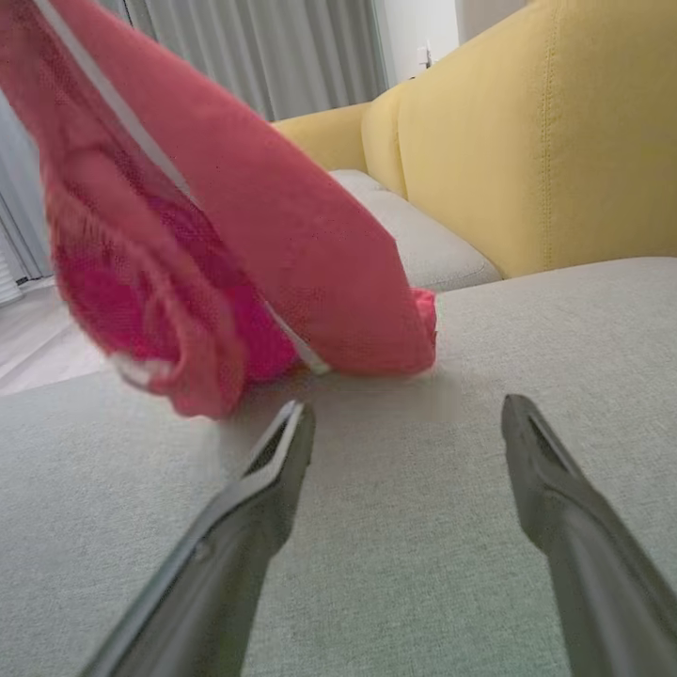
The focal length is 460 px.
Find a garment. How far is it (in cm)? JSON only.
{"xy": [231, 274], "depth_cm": 26.2}
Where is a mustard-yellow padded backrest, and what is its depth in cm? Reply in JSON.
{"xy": [570, 123], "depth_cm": 57.6}
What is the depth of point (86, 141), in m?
0.200
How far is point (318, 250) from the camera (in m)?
0.253
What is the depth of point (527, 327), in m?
0.386
